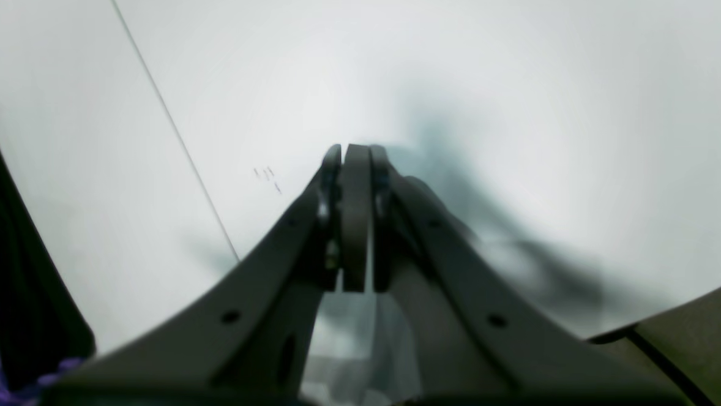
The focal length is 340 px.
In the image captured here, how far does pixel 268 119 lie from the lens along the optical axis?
15.7cm

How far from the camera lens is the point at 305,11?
146 millimetres

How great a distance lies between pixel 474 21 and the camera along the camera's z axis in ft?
0.43

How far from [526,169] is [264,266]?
0.11 meters

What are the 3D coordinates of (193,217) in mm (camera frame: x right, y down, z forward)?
(-86, 8, 172)

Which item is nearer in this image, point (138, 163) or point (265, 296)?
point (265, 296)

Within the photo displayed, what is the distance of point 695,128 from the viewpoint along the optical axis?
121mm

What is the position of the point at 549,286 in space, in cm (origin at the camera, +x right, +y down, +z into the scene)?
(7.9, 3.5, 13.9)

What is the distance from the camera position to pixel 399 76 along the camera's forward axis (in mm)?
141

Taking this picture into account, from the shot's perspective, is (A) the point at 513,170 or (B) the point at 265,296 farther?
(A) the point at 513,170

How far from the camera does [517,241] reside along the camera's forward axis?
14.0cm

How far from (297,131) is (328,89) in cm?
2.4

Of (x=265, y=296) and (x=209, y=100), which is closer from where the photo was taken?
(x=265, y=296)

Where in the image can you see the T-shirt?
[6,255]

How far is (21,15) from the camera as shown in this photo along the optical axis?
7.14 inches

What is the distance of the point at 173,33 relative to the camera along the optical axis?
0.16m

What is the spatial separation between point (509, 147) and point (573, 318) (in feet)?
0.25

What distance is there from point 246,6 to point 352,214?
124mm
